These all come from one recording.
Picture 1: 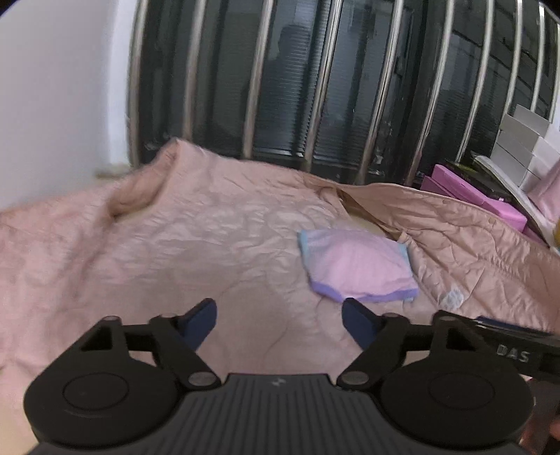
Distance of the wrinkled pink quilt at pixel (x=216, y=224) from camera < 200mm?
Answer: no
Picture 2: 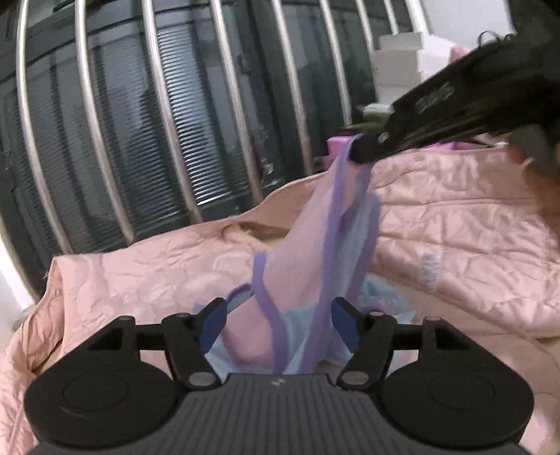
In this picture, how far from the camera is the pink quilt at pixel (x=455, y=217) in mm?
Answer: It's 311mm away.
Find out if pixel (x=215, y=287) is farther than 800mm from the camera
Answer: no
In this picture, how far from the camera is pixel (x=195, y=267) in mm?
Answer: Roughly 399mm.
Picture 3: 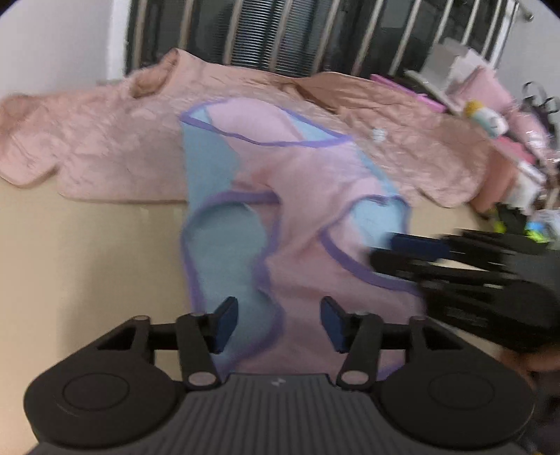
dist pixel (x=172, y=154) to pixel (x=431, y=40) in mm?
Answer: Approximately 936mm.
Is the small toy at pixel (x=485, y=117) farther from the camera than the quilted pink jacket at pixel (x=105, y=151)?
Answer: yes
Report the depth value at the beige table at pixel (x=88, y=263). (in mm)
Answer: The beige table at pixel (x=88, y=263) sits about 180mm away.
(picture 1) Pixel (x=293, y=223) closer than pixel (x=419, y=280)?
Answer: no
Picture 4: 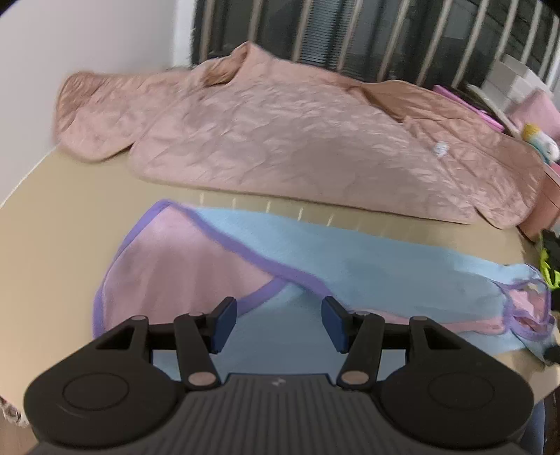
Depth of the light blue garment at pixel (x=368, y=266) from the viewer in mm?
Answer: Depth: 234mm.
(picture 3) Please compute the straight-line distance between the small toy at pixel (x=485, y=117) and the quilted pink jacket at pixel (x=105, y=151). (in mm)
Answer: Straight line: 727mm.
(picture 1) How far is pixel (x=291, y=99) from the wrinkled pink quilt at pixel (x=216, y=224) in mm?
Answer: Roughly 384mm in a straight line.
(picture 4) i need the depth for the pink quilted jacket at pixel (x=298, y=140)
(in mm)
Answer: It's about 369mm away.
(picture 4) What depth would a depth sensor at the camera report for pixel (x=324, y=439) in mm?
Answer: About 40mm from the camera.
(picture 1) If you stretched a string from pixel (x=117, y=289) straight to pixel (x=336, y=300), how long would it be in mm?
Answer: It comes to 263mm.
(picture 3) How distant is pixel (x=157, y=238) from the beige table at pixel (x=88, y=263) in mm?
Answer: I get 69mm.
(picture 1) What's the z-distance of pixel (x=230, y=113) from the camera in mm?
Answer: 581mm from the camera.
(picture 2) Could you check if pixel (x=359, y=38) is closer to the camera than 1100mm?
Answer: yes
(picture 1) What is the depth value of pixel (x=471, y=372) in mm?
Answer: Roughly 51mm.
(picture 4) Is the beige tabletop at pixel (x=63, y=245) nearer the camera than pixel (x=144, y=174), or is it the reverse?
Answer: The beige tabletop at pixel (x=63, y=245), it seems.
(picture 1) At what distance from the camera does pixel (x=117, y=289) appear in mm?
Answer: Approximately 262mm.
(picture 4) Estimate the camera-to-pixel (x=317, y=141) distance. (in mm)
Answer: The camera is 378mm from pixel (x=317, y=141).
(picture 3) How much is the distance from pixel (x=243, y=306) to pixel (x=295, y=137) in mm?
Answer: Roughly 325mm in a straight line.
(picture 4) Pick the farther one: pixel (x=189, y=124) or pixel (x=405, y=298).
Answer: Probably pixel (x=189, y=124).
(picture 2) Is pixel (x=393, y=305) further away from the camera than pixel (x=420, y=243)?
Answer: no
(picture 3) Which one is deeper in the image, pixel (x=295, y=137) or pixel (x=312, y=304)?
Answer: The more distant is pixel (x=295, y=137).
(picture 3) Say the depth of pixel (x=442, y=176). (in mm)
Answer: It's 455mm away.
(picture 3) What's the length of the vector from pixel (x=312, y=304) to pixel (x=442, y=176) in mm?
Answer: I'd say 437mm.
